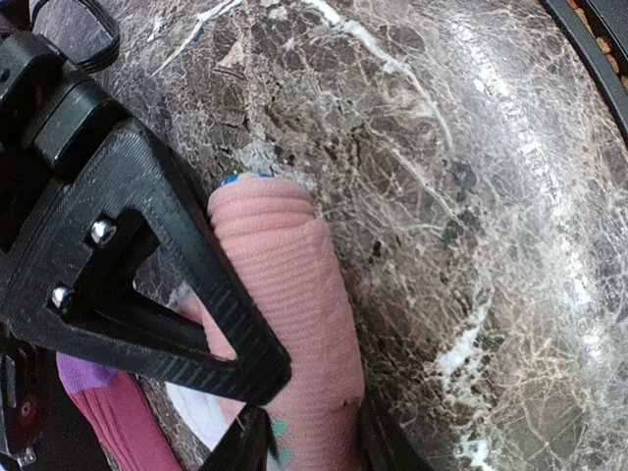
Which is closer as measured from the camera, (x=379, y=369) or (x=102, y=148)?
(x=102, y=148)

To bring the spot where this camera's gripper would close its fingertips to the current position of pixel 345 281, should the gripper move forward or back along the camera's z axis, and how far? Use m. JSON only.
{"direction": "forward", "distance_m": 0.026}

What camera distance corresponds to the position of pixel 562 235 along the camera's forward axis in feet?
0.281

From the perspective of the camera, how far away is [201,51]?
0.490 ft

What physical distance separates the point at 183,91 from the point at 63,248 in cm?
11.5

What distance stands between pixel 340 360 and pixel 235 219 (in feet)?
0.159

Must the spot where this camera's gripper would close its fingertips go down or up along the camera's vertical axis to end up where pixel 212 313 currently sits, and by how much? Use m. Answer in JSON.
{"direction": "up", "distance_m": 0.034}

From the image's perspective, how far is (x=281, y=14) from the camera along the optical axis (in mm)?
129

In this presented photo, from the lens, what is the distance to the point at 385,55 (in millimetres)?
110

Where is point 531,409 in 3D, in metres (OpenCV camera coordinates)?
(0.078, 0.060, 0.088)

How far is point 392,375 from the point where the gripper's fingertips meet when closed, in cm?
3.4

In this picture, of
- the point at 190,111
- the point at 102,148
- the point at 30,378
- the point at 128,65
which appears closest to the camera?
the point at 102,148

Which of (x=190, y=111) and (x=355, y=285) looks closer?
(x=355, y=285)

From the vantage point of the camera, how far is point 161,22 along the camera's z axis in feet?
0.544

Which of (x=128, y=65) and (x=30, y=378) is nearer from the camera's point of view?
(x=30, y=378)

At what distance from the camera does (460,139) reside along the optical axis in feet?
0.328

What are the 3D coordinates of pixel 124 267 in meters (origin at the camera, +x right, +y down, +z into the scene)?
(-0.059, 0.010, 0.098)

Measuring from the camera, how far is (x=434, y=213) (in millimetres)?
105

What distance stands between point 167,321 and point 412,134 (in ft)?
0.338

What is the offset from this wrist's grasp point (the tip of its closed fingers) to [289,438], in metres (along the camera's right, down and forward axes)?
(-0.007, 0.004, -0.008)

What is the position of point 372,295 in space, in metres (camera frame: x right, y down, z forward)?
(0.023, 0.020, 0.114)

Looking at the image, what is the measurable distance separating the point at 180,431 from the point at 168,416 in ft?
0.036

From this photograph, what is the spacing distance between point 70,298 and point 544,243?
13.9cm

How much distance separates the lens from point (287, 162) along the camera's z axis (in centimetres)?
12.8

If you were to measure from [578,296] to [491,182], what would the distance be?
0.048m

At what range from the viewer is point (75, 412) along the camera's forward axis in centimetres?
20.2

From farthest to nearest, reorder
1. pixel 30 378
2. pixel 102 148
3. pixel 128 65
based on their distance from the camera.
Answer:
1. pixel 128 65
2. pixel 30 378
3. pixel 102 148
